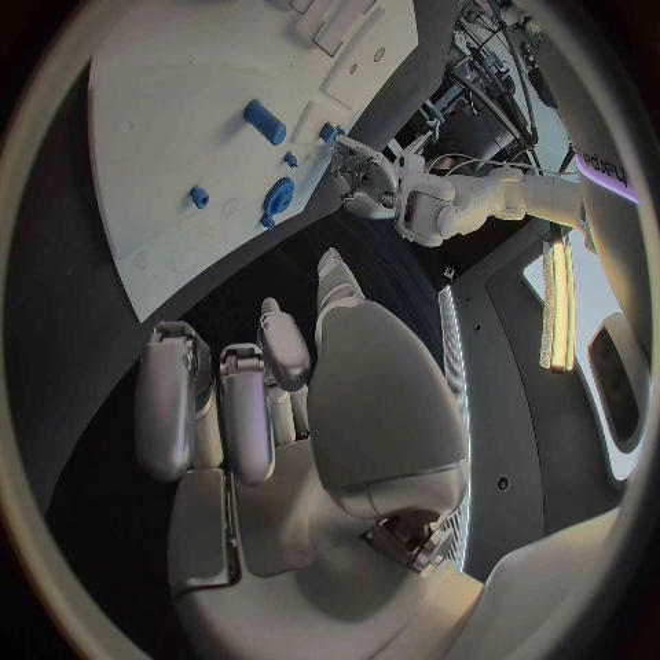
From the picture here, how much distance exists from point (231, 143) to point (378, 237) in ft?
6.36

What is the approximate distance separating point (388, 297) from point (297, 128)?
145.2 cm

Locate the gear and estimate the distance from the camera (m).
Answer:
(279,197), 0.259 m

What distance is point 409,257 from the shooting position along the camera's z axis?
2.19 m

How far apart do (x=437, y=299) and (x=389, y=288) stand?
4.261 ft

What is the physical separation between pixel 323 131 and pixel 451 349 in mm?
2028

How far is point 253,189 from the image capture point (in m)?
0.21

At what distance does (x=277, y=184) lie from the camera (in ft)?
0.80

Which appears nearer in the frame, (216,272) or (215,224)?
(215,224)

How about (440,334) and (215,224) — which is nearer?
(215,224)

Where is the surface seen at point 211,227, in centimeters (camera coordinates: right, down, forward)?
(-14.1, -10.1, 19.0)

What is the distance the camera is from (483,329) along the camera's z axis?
4.777ft

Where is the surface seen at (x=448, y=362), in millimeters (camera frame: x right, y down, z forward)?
(1249, 264, 1619)

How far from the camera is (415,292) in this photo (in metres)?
1.93

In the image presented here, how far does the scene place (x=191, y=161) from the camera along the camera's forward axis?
96mm

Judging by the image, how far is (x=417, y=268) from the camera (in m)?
2.24

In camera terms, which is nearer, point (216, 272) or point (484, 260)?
point (216, 272)

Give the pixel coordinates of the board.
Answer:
(179, 112)

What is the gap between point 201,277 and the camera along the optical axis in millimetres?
258
